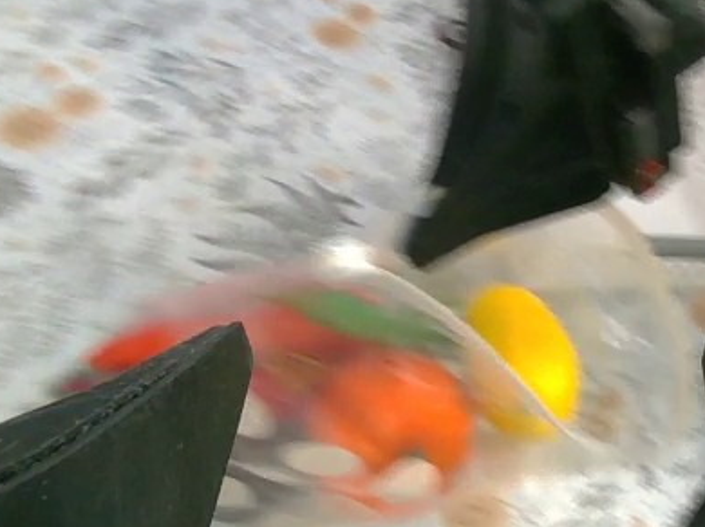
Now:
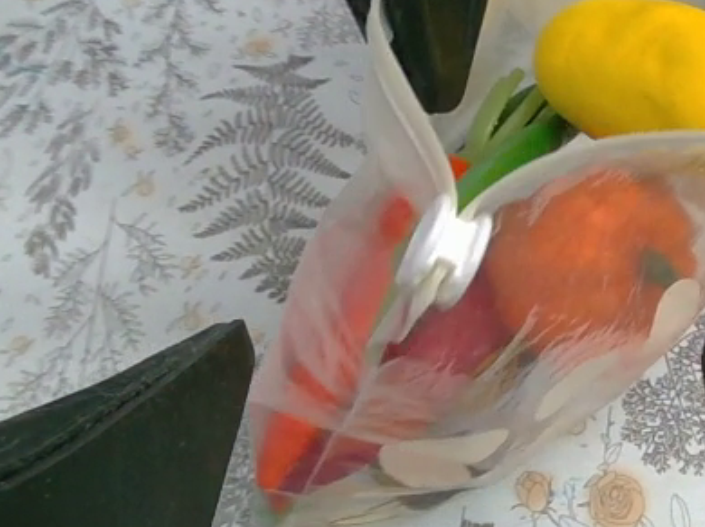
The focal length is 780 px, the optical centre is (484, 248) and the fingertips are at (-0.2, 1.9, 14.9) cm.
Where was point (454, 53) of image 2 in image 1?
[444, 248]
